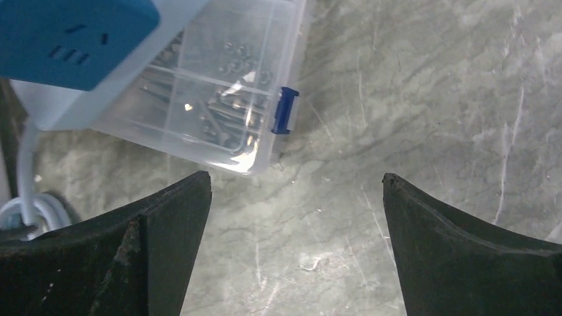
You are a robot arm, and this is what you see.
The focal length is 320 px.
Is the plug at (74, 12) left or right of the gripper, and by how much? Left by 8.6 cm.
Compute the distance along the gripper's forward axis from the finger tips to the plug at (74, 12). About 3.6 cm.
